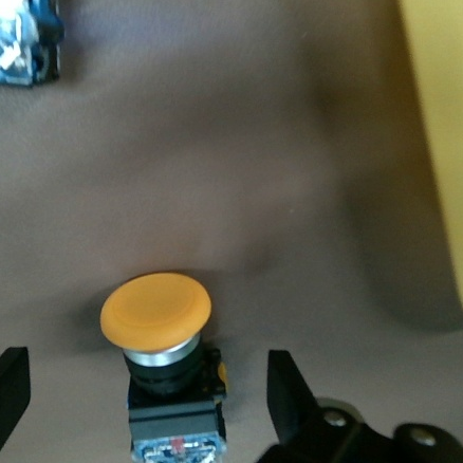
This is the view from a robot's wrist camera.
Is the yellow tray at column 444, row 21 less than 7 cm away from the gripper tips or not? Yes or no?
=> No
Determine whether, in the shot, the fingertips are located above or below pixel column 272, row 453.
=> The fingertips appear above pixel column 272, row 453 in the shot.
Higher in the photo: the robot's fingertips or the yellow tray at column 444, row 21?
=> In the photo, the yellow tray at column 444, row 21 appears higher than the robot's fingertips.
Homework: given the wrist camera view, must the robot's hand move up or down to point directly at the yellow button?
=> Up, in the image.
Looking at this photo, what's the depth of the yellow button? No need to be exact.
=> It's about 14 cm away.
